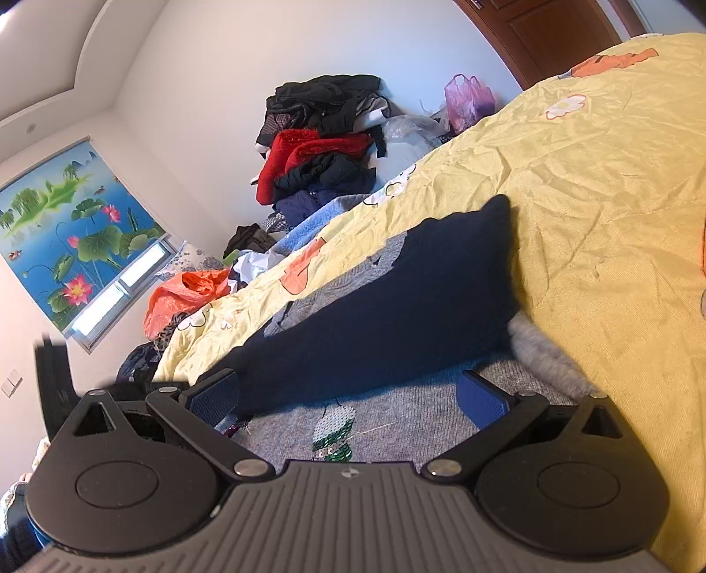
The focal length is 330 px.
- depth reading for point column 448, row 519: 4cm
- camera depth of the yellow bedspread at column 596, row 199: 16cm
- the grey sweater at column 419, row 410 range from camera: 15cm
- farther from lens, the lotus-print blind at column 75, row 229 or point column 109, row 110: point column 109, row 110
